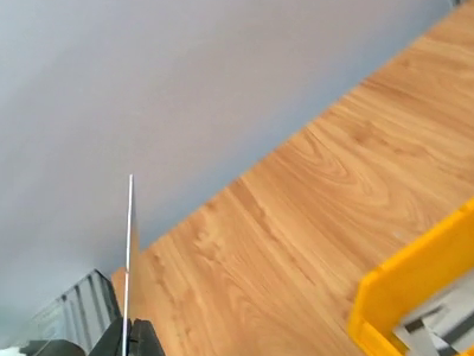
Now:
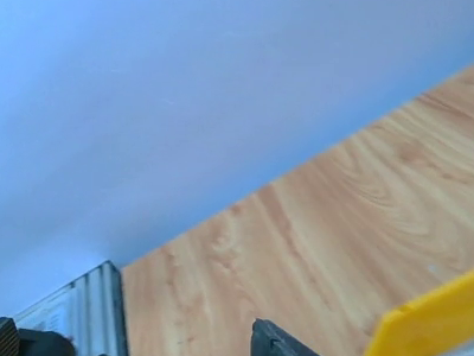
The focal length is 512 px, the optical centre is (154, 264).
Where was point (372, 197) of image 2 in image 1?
[335, 178]
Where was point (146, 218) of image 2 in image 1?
[127, 225]
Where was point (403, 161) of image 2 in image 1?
[357, 142]
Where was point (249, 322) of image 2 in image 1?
[240, 306]
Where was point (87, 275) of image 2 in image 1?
[77, 287]
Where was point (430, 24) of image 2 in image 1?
[364, 15]
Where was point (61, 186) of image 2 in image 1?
[43, 205]
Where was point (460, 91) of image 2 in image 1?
[398, 73]
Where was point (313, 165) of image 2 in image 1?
[276, 155]
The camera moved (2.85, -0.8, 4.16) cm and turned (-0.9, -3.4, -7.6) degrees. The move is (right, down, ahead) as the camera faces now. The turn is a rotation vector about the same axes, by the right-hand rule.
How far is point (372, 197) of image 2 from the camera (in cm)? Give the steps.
Match in image 1: (335, 178)
Lens distortion: small
Corrected for the turn = (335, 178) rotated by (0.9, 3.4, 7.6) degrees = (381, 195)
Parallax in x = 381 − 372 = 9 px, too small to triangulate
Depth ≈ 61.9 cm
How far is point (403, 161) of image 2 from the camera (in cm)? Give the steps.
Match in image 1: (357, 142)
Lens distortion: small
Corrected for the turn = (357, 142) rotated by (0.9, 3.4, 7.6) degrees = (409, 161)
Parallax in x = 409 − 403 = 6 px, too small to triangulate
Depth ≈ 63.2 cm
